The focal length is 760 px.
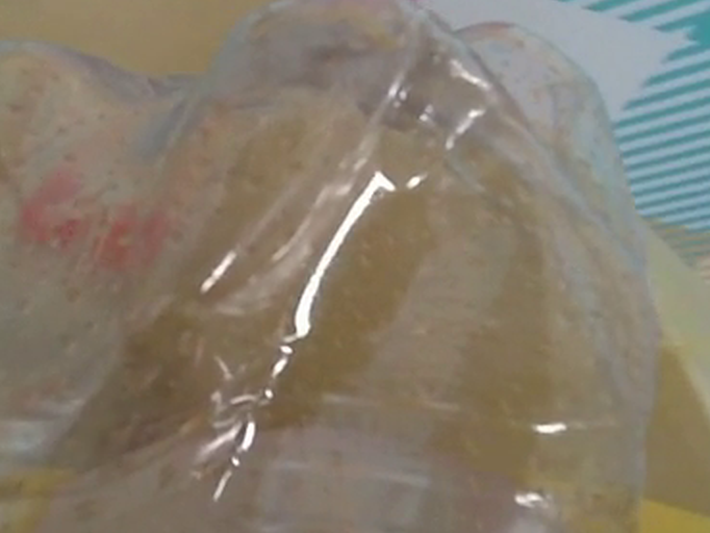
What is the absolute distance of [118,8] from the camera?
0.507ft

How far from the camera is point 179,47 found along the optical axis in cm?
15.9

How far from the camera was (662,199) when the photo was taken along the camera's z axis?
1.081ft

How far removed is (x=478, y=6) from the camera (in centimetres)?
25.4

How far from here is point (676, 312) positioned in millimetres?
126

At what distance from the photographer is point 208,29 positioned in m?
0.155

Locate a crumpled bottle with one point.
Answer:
(258, 341)

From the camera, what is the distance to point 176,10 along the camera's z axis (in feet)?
0.502
